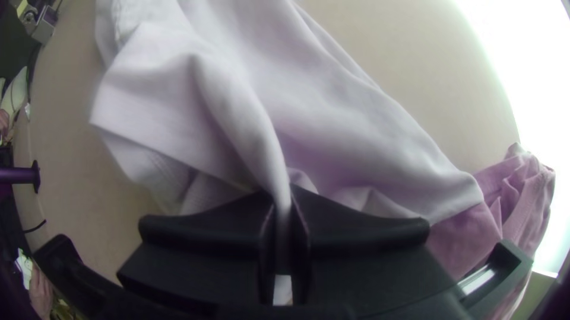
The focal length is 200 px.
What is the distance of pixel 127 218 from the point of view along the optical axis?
13.7 centimetres

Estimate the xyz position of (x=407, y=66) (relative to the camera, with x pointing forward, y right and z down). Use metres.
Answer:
(0.156, 0.112, -0.064)

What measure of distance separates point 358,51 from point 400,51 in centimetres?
4.5

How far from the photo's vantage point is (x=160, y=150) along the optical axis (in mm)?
111

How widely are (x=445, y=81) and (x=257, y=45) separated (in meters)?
0.18

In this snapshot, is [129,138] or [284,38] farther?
[284,38]

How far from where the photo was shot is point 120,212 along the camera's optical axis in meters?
0.14

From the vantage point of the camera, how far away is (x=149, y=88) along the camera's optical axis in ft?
0.38

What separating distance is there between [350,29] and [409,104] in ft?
0.28

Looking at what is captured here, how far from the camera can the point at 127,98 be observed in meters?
0.11

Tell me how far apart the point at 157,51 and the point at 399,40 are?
21.3 cm

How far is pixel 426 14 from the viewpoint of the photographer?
0.16 m

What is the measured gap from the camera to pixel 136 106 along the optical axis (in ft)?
0.38

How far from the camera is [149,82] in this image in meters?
0.12

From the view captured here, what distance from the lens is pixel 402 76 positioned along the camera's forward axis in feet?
0.51

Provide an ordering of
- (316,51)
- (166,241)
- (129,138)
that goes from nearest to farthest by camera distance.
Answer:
(166,241) → (129,138) → (316,51)

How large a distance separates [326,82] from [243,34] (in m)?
0.07

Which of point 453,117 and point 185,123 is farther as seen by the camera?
point 453,117

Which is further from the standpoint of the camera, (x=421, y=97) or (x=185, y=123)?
(x=421, y=97)

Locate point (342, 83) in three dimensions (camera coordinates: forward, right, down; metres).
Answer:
(0.134, 0.040, -0.037)

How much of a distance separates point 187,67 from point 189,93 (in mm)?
18

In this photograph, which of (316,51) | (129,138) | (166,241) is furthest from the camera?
(316,51)

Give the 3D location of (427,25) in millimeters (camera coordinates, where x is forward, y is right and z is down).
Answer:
(163, 159, -125)
